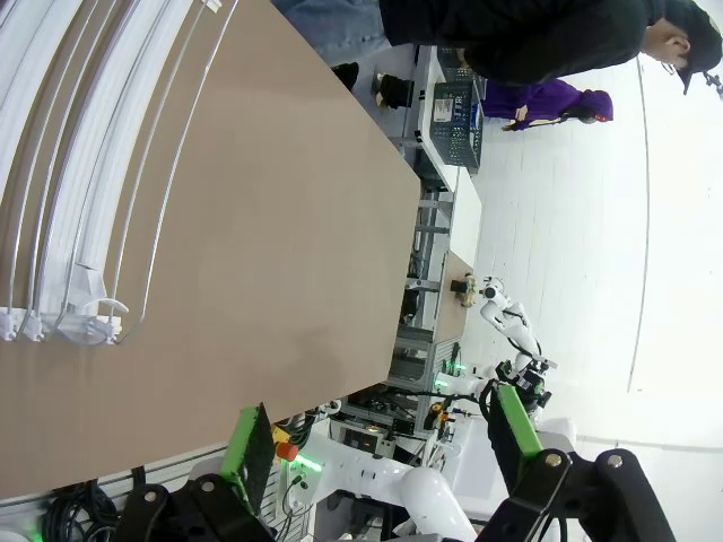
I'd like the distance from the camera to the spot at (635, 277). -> ~3.55 meters
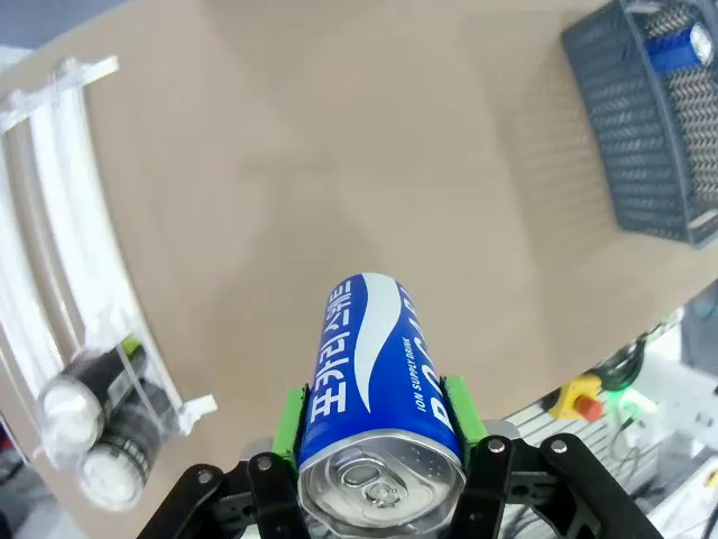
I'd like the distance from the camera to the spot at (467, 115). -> ~0.39 meters
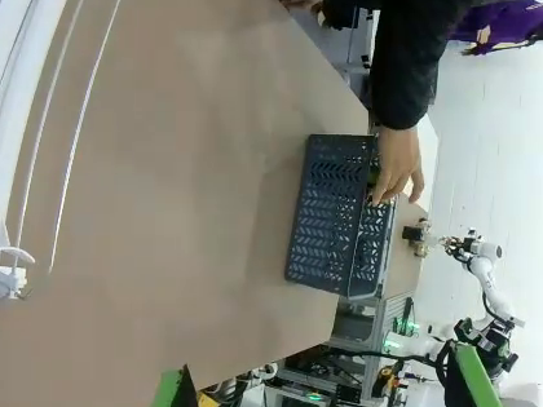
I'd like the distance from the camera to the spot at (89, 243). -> ~0.43 meters
